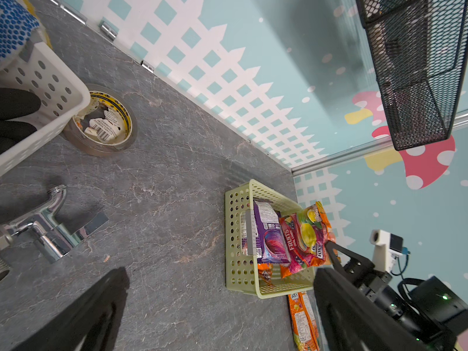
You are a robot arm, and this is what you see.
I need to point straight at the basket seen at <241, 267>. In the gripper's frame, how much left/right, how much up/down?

right: 5cm and down: 24cm

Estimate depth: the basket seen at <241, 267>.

38cm

